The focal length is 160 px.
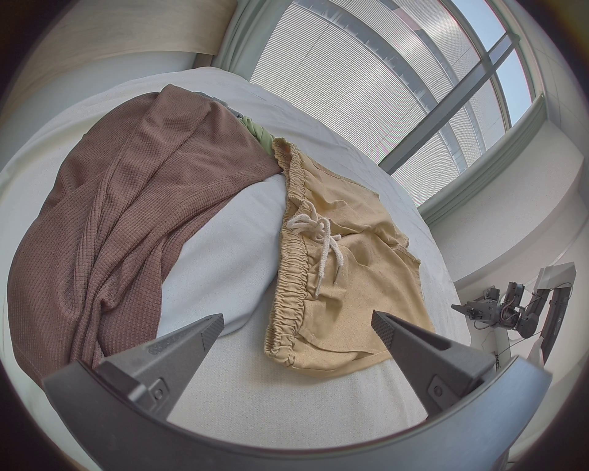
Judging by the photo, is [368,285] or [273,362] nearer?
[273,362]

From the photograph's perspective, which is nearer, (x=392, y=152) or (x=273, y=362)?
(x=273, y=362)

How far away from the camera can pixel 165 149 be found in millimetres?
127

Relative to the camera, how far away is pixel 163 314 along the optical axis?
0.281 feet

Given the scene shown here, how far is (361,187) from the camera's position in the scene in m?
0.504

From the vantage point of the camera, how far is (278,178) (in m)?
0.232

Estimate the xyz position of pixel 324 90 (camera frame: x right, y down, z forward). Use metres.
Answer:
(0.209, -1.015, 0.853)

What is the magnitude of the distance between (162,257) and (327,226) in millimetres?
168

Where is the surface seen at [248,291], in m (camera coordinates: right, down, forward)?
(-0.044, 0.052, 0.143)

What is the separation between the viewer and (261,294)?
157mm

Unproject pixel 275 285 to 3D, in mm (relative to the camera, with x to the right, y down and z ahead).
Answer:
(-22, 56, 176)

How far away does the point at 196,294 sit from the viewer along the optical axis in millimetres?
107

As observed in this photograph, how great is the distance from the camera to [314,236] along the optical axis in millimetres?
190

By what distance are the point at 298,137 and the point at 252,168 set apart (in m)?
0.352

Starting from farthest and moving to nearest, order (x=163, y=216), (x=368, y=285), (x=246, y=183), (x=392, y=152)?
(x=392, y=152)
(x=368, y=285)
(x=246, y=183)
(x=163, y=216)

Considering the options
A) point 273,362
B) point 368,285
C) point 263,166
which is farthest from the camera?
point 368,285

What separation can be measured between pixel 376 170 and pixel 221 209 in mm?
1138

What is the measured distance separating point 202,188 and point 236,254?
2.87 inches

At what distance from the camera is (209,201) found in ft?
0.441

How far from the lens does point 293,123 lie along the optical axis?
0.535 m

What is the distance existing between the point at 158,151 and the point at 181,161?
0.028 m

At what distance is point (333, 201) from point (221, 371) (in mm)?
282

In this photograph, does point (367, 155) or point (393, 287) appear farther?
point (367, 155)
